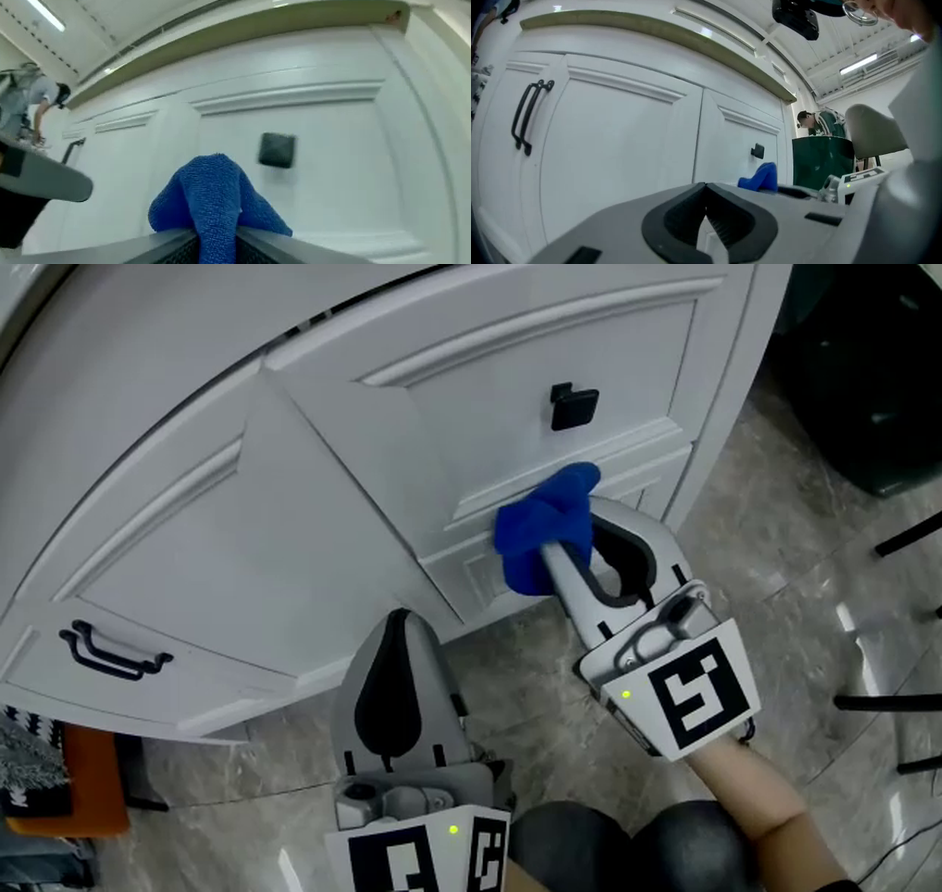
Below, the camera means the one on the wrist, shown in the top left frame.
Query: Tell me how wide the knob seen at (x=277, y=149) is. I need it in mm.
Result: Looks like 29 millimetres.
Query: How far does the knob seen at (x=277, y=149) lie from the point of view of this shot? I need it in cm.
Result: 13.1 centimetres or so.
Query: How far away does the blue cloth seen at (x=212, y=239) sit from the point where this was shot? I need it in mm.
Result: I'd say 84 millimetres.
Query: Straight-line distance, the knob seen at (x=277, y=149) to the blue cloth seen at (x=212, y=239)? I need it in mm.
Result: Approximately 85 millimetres.
